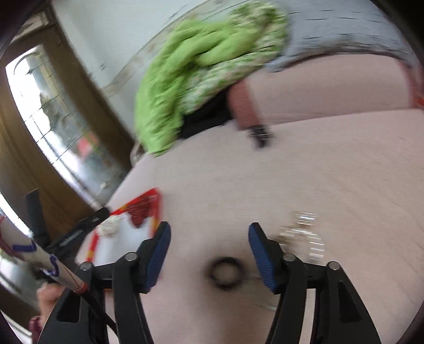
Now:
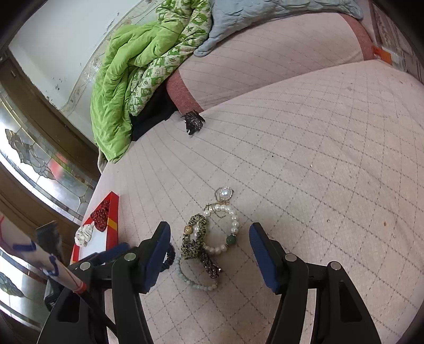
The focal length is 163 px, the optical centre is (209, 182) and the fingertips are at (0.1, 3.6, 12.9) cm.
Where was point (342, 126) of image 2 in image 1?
[395, 173]
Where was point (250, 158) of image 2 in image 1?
[322, 187]
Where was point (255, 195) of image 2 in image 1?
[330, 224]
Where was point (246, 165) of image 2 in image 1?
[319, 193]
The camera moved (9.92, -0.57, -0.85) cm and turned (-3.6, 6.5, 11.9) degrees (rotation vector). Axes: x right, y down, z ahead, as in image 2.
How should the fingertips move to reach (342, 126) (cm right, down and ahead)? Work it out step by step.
Match in image 1: (395, 173)
Lens distortion: too large to triangulate
Depth ≈ 18.2 cm
Right of the camera ≈ 21.0 cm
Down from the camera ≈ -8.8 cm
From the fingertips = (right, down, depth) - fingertips = (21.0, -8.8, 18.2) - (0.1, 3.6, 12.9) = (20.9, -12.4, 5.3) cm
Between the fingers? no
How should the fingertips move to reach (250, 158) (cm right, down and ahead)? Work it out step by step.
Match in image 1: (322, 187)
Lens distortion: too large to triangulate
Depth ≈ 25.7 cm
Right of the camera ≈ 6.6 cm
Down from the camera ≈ -4.0 cm
From the fingertips = (right, down, depth) - fingertips = (6.6, -4.0, 25.7) - (0.1, 3.6, 12.9) = (6.5, -7.6, 12.8) cm
Between the fingers? no
